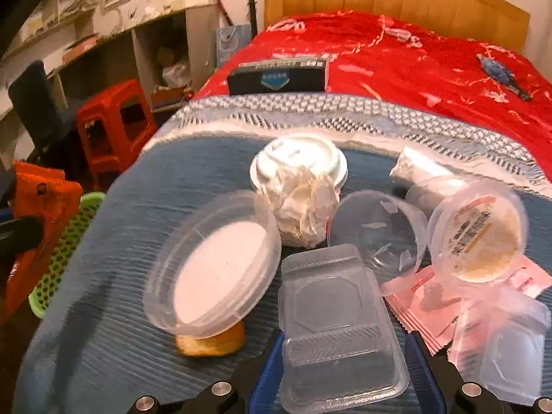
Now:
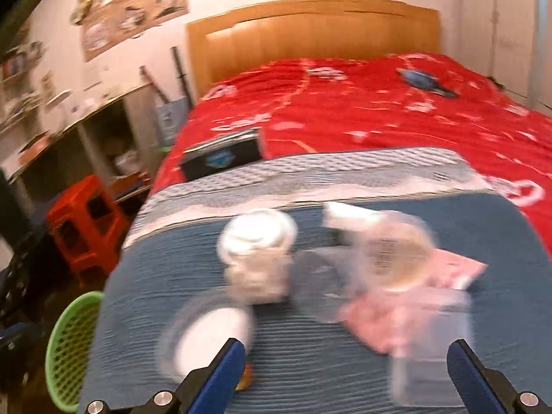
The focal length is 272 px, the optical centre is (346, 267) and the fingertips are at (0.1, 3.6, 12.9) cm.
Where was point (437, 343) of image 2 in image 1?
[505, 360]
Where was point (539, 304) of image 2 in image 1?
out of view
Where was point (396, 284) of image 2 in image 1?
[469, 272]
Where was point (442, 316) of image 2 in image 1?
[515, 328]
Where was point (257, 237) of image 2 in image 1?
[301, 164]
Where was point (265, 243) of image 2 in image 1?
[310, 173]
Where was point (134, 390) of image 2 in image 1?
[106, 315]
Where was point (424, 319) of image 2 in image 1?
[495, 326]
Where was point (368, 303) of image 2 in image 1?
[430, 285]
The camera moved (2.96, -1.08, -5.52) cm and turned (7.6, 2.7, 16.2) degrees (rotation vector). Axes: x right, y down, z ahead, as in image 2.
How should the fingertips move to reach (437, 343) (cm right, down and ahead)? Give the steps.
In image 1: (505, 360)
Lens distortion: too large to triangulate
Estimated depth: about 16.6 cm
Right of the camera: about 5.9 cm
Down from the camera: about 5.0 cm
Offset = (right, down, depth) - fingertips = (5.9, 5.0, 16.6) - (0.1, 3.6, 12.9) = (5.8, 1.4, 3.7) cm
Between the fingers? no
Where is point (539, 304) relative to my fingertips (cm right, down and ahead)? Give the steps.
In image 1: out of view, so can't triangulate
Estimated depth: about 22.2 cm
Right of the camera: about 19.5 cm
Down from the camera: about 3.8 cm
Offset = (right, down, depth) - fingertips = (19.5, 3.8, 22.2) - (0.1, 3.6, 12.9) = (19.4, 0.2, 9.3) cm
Between the fingers? no
